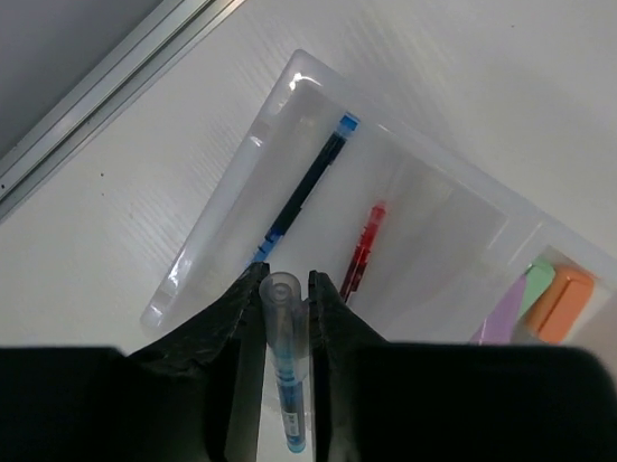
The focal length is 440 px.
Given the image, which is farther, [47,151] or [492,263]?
[47,151]

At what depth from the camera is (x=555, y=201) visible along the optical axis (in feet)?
0.84

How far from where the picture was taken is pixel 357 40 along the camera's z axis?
0.24m

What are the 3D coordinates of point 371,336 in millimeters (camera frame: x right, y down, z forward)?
(12, 21, 88)

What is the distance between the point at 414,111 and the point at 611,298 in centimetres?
16.7

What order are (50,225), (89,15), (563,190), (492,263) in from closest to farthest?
(492,263) → (89,15) → (563,190) → (50,225)

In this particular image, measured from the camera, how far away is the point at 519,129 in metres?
0.25

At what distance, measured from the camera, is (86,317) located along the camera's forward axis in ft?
0.96

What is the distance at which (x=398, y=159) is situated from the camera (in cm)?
25.2

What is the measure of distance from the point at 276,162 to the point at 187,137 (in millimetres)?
55

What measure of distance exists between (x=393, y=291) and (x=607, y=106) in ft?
0.52

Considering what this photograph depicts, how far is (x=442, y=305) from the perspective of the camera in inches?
7.56

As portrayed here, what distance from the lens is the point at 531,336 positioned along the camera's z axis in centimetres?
26.4

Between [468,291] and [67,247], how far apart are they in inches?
9.51

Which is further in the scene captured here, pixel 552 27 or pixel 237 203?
pixel 552 27

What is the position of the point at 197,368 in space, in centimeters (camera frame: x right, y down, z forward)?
(-1.6, 2.0, 6.3)

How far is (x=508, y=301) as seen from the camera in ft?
0.76
